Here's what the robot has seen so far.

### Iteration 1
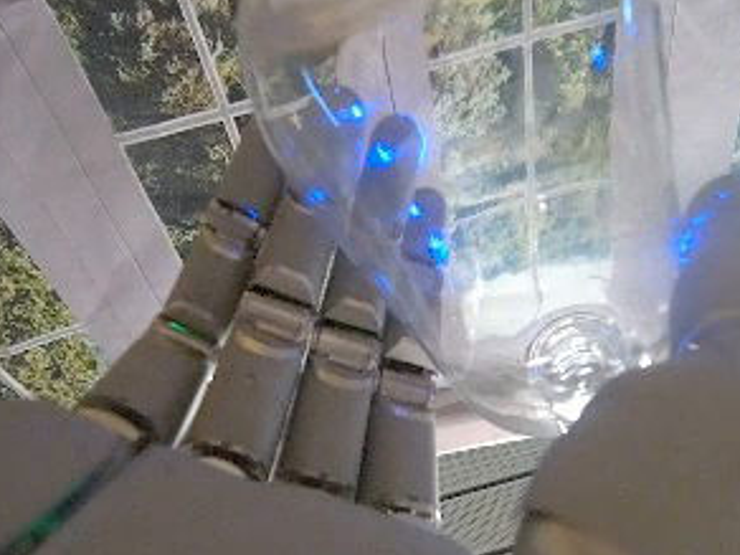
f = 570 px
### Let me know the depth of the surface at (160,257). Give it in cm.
Along the camera's viewing axis, the surface at (160,257) is 70.5 cm out.


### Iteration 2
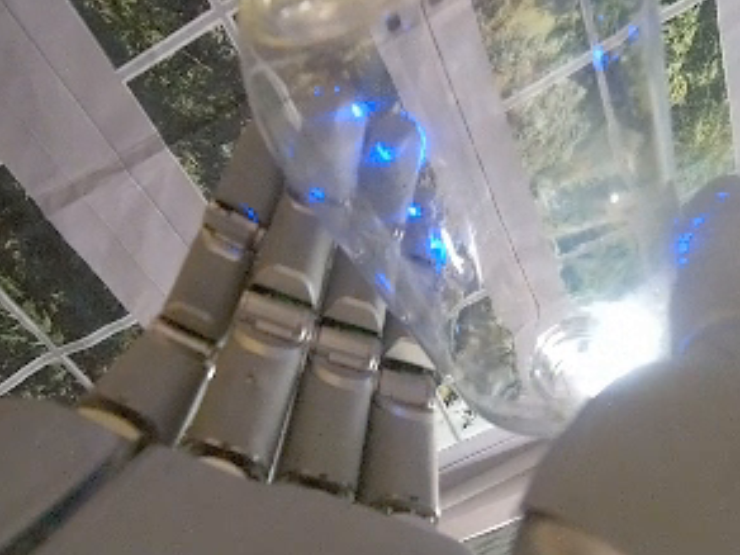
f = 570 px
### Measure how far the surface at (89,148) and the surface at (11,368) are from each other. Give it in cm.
The real-world distance between the surface at (89,148) and the surface at (11,368) is approximately 29.9 cm.

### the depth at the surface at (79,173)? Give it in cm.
The depth of the surface at (79,173) is 62.0 cm.

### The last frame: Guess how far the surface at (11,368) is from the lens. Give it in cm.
Along the camera's viewing axis, the surface at (11,368) is 72.4 cm out.

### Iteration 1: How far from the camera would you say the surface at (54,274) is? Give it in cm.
The estimated depth of the surface at (54,274) from the camera is 69.9 cm.

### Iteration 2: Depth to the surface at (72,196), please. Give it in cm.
From the lens, the surface at (72,196) is about 63.0 cm away.

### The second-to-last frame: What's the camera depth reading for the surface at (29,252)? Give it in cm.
Along the camera's viewing axis, the surface at (29,252) is 67.9 cm out.

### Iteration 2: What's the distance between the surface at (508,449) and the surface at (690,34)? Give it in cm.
The distance separating the surface at (508,449) and the surface at (690,34) is roughly 54.1 cm.

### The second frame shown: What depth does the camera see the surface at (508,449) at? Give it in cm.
The camera is separated from the surface at (508,449) by 83.0 cm.

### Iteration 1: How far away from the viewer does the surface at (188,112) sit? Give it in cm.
The depth of the surface at (188,112) is 62.2 cm.

